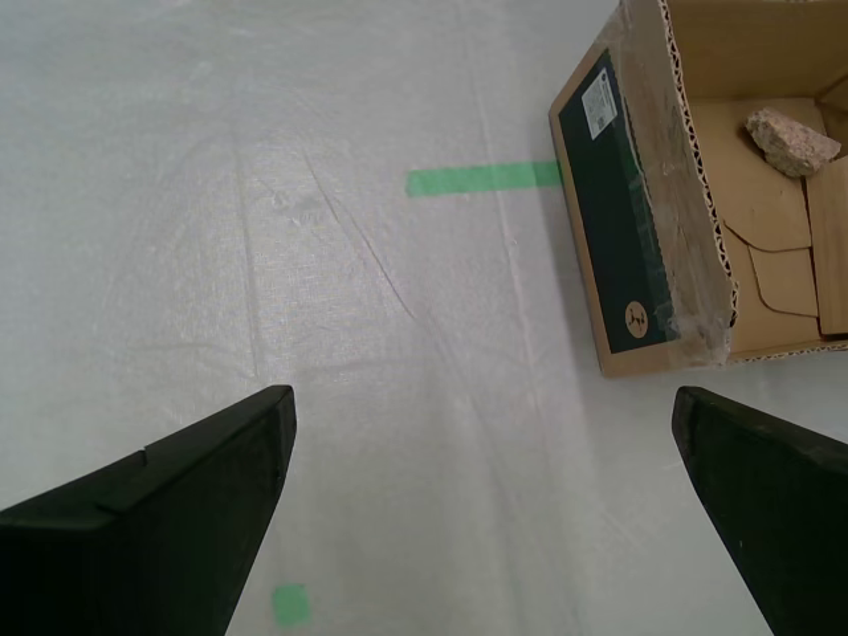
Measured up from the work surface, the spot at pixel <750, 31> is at 0.082 m.
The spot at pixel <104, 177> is 0.000 m above the work surface.
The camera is 0.322 m above the work surface.
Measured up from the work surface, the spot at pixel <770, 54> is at 0.061 m.
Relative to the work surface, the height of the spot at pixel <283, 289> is 0.000 m.
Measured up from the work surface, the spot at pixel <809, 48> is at 0.066 m.
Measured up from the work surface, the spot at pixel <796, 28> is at 0.085 m.
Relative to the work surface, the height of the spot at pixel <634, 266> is 0.068 m.
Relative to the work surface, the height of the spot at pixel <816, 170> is 0.028 m.
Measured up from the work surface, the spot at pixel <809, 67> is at 0.046 m.
